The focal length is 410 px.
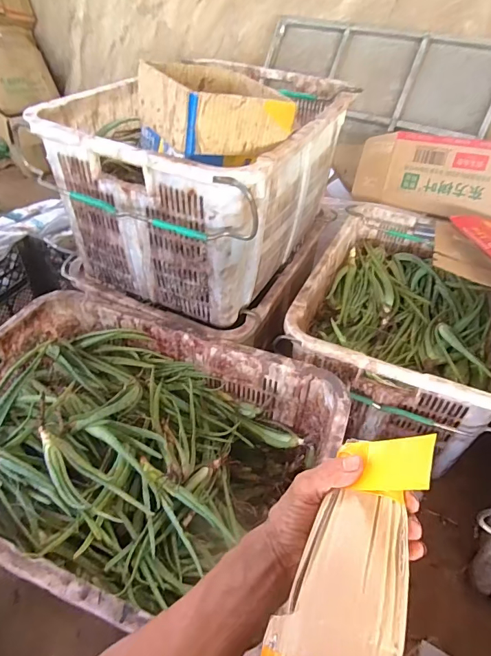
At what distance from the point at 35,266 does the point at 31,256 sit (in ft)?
0.133

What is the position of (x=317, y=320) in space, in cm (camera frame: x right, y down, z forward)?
(18.1, -1.9, 103.3)

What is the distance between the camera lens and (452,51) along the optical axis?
1.239m

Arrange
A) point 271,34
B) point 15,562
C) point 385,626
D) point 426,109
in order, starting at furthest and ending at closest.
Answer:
point 271,34, point 426,109, point 15,562, point 385,626

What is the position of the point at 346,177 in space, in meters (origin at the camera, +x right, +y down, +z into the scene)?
(0.347, -0.518, 1.410)

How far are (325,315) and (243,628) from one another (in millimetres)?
790

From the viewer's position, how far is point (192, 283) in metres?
0.788

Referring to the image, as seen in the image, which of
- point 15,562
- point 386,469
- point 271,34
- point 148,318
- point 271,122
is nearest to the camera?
point 386,469

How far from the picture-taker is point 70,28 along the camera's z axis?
2032mm

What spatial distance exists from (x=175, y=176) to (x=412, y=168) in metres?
0.816

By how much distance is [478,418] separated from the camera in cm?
77.3

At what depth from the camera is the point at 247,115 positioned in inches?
25.09

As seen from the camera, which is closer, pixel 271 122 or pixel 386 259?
pixel 271 122

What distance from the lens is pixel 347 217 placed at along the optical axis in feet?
3.738

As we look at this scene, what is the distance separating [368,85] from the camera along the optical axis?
54.29 inches

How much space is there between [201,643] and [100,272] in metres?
0.735

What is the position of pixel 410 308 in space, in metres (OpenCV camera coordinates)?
(0.421, -0.051, 1.044)

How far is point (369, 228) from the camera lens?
1233mm

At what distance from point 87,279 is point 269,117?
0.530m

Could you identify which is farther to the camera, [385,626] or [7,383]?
[7,383]

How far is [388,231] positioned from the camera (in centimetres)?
122.6

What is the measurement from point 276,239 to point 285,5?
114.1 centimetres

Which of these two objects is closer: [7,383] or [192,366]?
[7,383]
